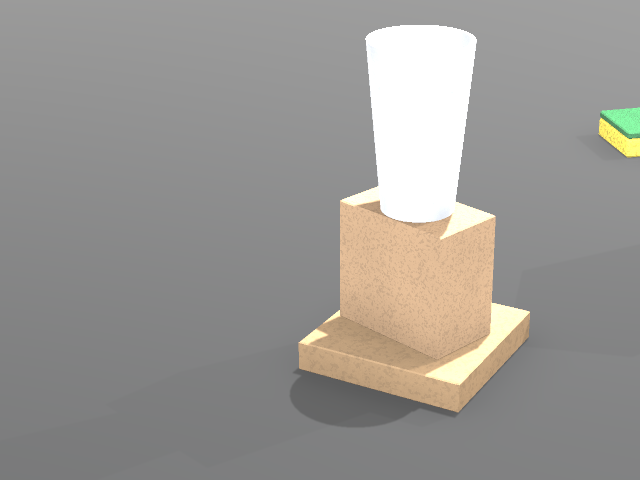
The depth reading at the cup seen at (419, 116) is 32.3in.
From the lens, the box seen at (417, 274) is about 33.7in away.
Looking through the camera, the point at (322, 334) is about 35.4in away.
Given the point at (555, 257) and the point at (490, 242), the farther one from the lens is the point at (555, 257).
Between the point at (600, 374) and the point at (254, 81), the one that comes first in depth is the point at (600, 374).
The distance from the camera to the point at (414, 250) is 33.6in.
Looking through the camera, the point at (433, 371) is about 33.6in away.
